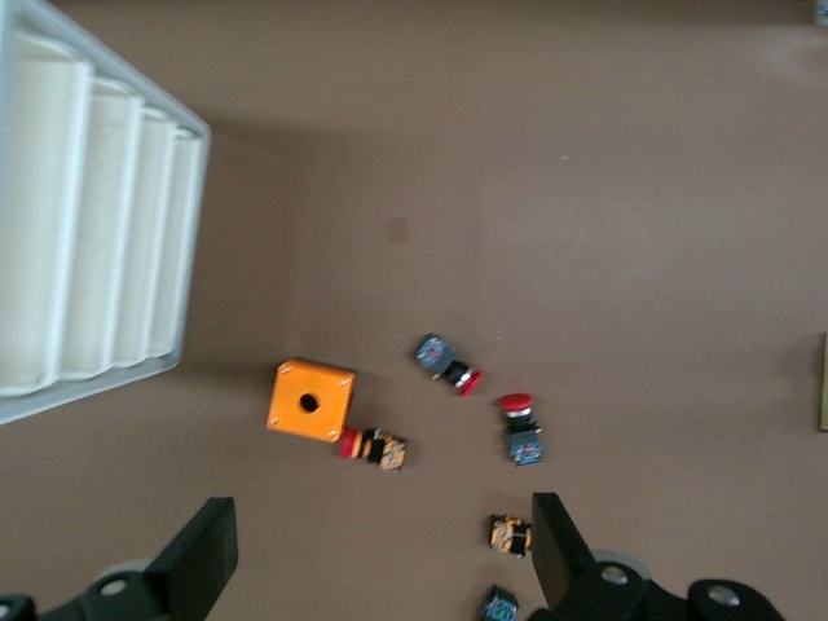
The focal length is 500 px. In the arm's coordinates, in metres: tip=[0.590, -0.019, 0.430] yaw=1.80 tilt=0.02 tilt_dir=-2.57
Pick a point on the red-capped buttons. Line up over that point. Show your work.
Red-capped buttons: at (518, 428)
Going straight down, the gripper lands at: (412, 343)
Gap right in the image: about 0.121 m
Gap up in the image: about -0.100 m
Image right, in the arm's axes = (cos(yaw), sin(yaw)) = (cos(1.80), sin(1.80)) = (-0.227, 0.974)
Image up, in the arm's axes = (-sin(yaw), cos(yaw)) = (-0.974, -0.227)
Move = gap right * image right + gap up * image up = 0.121 * (-0.227, 0.974) + (-0.100) * (-0.974, -0.227) = (0.070, 0.141) m
Goal = tip + move = (0.590, -0.019) + (0.070, 0.141) = (0.660, 0.122) m
Distance to move = sqrt(0.070^2 + 0.141^2) = 0.157 m
Lined up to begin with (within 0.02 m)? 0.157 >= 0.02, so no
